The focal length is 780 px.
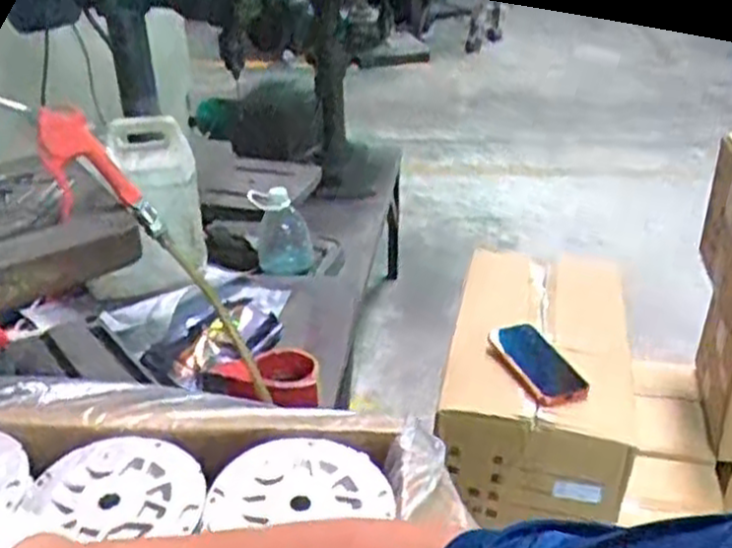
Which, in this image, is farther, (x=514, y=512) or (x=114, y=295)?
(x=114, y=295)

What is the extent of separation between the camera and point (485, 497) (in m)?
1.057

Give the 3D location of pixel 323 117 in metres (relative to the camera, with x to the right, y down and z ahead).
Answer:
(-0.115, -0.425, 2.115)

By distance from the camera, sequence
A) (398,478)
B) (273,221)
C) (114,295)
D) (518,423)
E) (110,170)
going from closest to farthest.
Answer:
(398,478)
(110,170)
(518,423)
(114,295)
(273,221)

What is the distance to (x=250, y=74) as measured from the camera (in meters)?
2.442

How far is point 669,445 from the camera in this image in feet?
3.896

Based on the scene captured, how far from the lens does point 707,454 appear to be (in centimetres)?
120.1

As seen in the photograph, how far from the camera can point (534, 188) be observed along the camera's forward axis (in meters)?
2.431

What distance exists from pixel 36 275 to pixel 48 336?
316 millimetres

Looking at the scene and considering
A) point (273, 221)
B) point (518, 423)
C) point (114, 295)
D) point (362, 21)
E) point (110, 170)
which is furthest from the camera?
point (362, 21)

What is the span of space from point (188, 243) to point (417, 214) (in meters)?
1.796

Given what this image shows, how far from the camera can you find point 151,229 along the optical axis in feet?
2.607

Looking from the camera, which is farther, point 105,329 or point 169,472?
point 105,329

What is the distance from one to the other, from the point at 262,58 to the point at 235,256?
2.935 feet

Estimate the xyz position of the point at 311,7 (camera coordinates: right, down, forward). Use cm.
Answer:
(-14.0, -68.7, 199.9)

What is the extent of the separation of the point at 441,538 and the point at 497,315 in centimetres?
64.0

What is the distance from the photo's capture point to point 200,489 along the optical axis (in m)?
0.598

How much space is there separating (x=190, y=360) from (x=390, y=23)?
1309mm

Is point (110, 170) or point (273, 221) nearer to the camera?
point (110, 170)

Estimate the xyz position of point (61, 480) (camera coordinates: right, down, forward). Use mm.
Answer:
(-237, 160, 605)

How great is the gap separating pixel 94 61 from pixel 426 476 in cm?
169.6

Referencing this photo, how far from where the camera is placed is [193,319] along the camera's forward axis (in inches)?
43.38

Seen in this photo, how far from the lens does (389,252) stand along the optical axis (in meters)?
2.534
